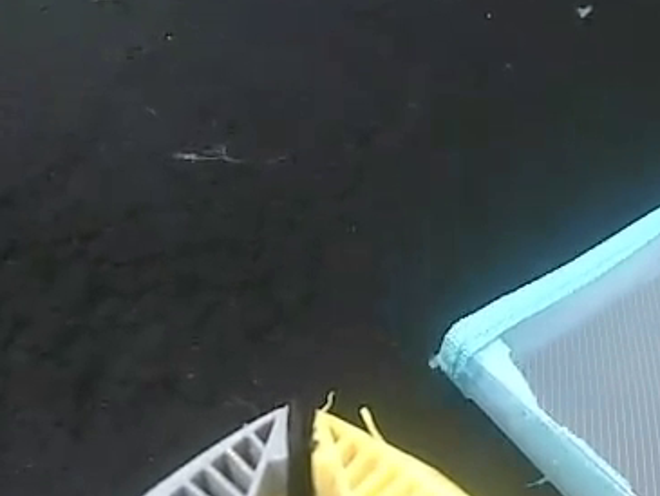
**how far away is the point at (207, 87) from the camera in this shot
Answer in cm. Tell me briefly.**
Measured from the camera, the point at (207, 87) is 34 centimeters away.

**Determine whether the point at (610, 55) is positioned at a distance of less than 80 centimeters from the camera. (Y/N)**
Y

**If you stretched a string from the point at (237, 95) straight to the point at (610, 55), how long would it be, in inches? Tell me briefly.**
The point at (610, 55) lies at a distance from the point at (237, 95) of about 6 inches.

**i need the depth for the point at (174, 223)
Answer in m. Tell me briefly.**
The distance from the camera to the point at (174, 223) is 0.29 meters.

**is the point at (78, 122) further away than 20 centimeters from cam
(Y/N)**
Y

